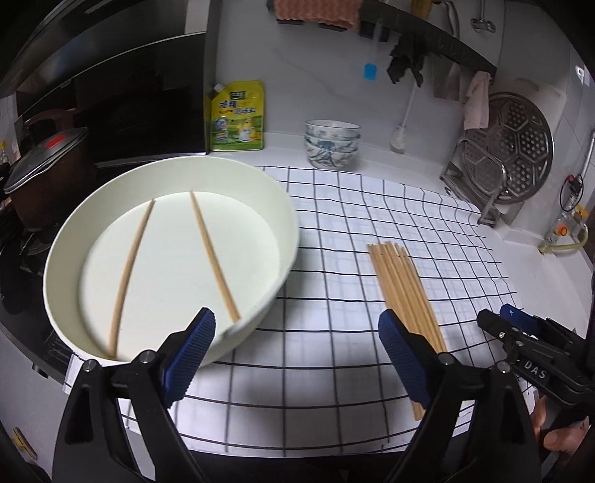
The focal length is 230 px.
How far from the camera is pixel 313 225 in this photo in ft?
1.094

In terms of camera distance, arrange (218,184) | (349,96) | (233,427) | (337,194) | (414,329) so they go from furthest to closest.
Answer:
(349,96) → (337,194) → (218,184) → (414,329) → (233,427)

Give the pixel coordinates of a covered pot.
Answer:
(40, 163)

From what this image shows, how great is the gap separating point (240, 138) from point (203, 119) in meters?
0.103

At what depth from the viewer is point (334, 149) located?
411mm

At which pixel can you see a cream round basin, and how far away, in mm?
[257, 185], 280 mm

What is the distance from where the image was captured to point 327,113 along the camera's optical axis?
1.575ft

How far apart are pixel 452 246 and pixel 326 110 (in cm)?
41.4

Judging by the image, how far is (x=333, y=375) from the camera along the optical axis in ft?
0.619

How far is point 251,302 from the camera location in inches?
8.25

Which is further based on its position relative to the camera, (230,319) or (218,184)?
(218,184)

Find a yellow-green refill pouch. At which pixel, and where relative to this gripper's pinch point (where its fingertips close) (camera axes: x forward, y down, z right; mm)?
(238, 115), offset (325, -349, -139)

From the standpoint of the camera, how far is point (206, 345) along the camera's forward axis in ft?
0.306

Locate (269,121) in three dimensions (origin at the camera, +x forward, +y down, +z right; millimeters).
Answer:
(492, -313, -67)

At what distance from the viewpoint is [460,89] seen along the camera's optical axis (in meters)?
0.366

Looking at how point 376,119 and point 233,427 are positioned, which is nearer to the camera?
point 233,427

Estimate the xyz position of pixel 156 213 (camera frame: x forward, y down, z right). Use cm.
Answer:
(27.6, -5.1, -19.9)

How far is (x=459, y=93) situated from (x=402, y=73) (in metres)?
0.219

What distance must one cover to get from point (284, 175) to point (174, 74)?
13.24 inches

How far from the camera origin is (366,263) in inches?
11.61
